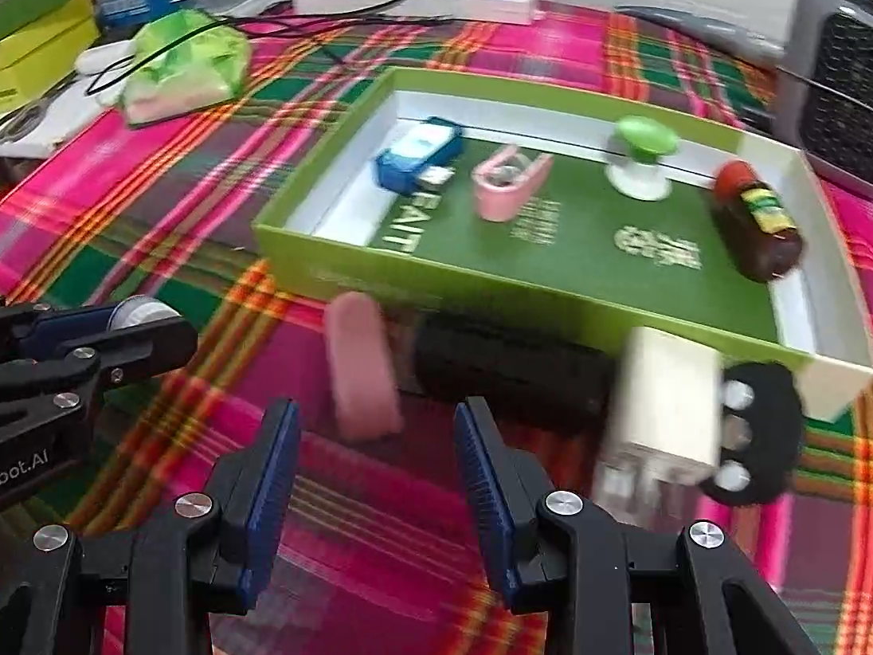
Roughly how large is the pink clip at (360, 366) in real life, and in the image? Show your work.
Physical size ≈ 5.0 cm
Endpoints: (348, 291), (372, 440)
Size in pixels = sqrt((372 - 348)^2 + (440 - 291)^2) = 151 px
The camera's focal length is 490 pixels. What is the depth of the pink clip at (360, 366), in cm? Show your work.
Distance from the camera = focal length * physical size / size in pixels = 490 * 5.0 / 151 = 16.2 cm
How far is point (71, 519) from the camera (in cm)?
13.9
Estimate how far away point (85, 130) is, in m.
0.354
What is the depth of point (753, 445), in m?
0.112
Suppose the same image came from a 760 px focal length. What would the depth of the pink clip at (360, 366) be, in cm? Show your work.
Distance from the camera = focal length * physical size / size in pixels = 760 * 5.0 / 151 = 25.2 cm
